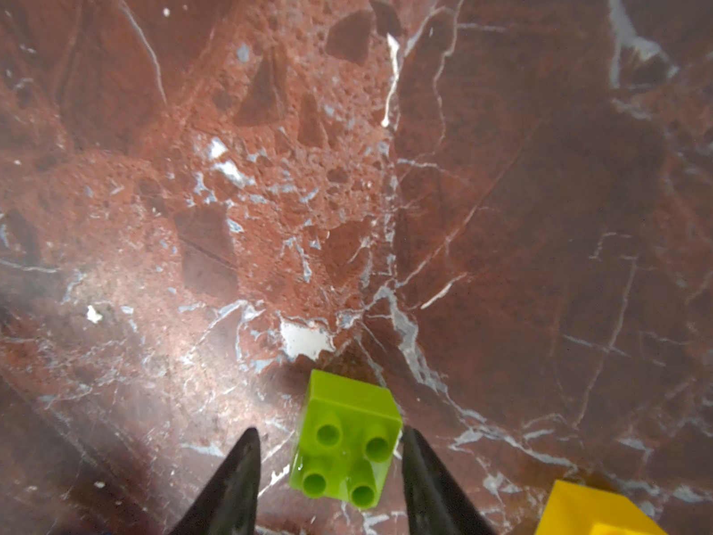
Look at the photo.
distance between the point at (141, 142) and the point at (360, 371) (mm): 110
nearest to cam (the point at (52, 414)|the point at (419, 492)): point at (419, 492)
d(the point at (183, 216), the point at (619, 334)) (mm): 170
the point at (619, 334) compared to the point at (385, 107), nearer: point at (385, 107)
range to the point at (360, 371) (mm): 117
viewer distance to the point at (141, 142) (mm): 97
viewer distance to the point at (183, 216) (mm): 102
